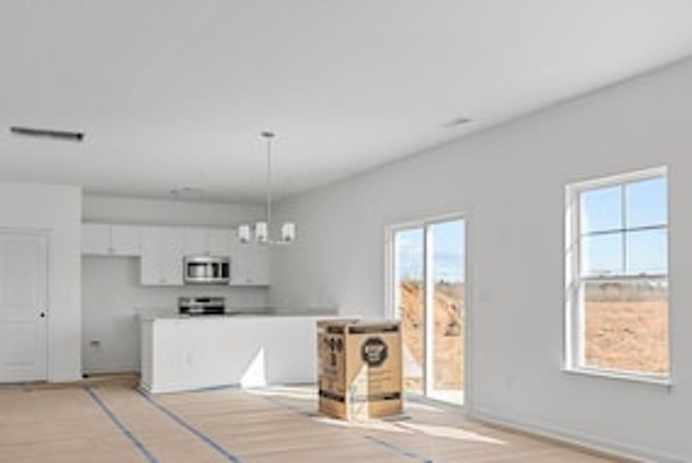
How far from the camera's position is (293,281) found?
1022 centimetres

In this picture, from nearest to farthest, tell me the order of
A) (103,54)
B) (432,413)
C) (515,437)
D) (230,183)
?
1. (103,54)
2. (515,437)
3. (432,413)
4. (230,183)

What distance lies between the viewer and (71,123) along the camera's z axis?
6057 mm

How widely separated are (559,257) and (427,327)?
214cm

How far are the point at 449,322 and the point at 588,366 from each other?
78.1 inches

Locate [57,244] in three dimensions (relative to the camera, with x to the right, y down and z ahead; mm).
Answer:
(-3732, 200, 8644)

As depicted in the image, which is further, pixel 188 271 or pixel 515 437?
pixel 188 271

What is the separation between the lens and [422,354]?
7373 mm

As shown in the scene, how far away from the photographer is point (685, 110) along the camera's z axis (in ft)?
15.4

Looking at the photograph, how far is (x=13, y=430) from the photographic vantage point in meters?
5.42

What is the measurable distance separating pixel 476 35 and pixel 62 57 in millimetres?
2601

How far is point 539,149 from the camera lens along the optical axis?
19.2 ft

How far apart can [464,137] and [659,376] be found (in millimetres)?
2939

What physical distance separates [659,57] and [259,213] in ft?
24.1

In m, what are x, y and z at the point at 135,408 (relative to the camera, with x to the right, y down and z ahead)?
(-2.14, 1.80, 6.64)

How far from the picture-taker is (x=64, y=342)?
8551mm

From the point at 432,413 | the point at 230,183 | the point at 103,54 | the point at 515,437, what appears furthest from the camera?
the point at 230,183

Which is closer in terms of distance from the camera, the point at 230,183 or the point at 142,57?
the point at 142,57

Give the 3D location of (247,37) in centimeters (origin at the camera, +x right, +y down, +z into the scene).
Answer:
(-60, -113, 424)

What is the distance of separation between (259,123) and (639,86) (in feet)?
9.92

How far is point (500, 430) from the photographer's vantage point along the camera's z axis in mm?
5745

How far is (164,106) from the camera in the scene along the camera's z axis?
561 centimetres
